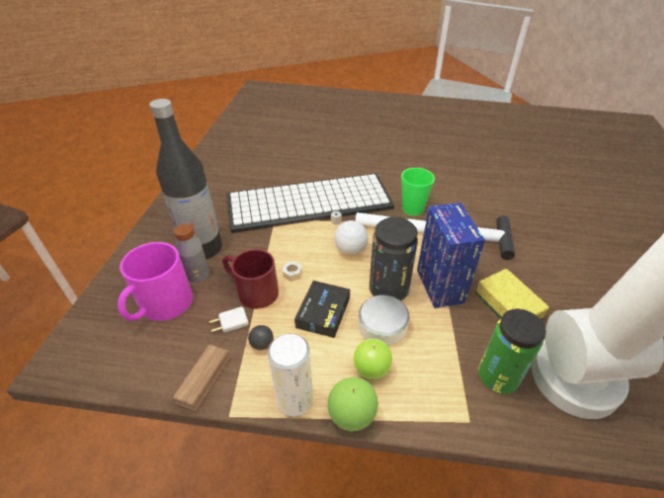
How far does the can at pixel (291,373) lie from the point of view of this shot?
Answer: 54 cm
Can you tell me whether the ball at pixel (260,337) or the nut at pixel (293,275) is closer to the camera?
Answer: the ball
Point (107,236) or point (600,135), farther from camera?
Answer: point (107,236)
